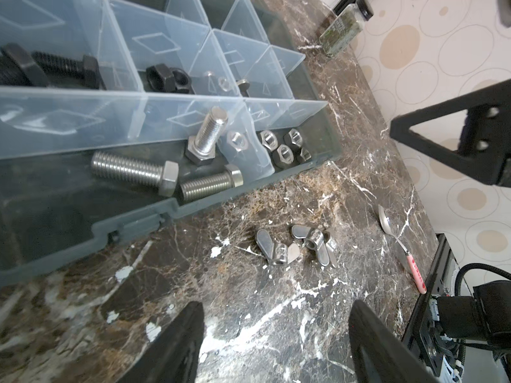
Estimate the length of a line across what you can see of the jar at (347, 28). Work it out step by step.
True size ≈ 5.3 cm
Opposite edges: (336, 18), (355, 35)
Apparent size = √((355 − 336)² + (35 − 18)²) = 25 px
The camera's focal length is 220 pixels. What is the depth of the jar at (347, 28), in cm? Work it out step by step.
Distance from the camera = focal length × true size / apparent size = 220 × 5.3 / 25 = 46.6 cm
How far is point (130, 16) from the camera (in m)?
0.141
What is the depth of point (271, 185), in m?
0.246
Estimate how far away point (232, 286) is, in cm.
18.0
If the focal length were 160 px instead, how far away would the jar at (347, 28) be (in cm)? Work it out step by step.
Distance from the camera = focal length × true size / apparent size = 160 × 5.3 / 25 = 33.9 cm
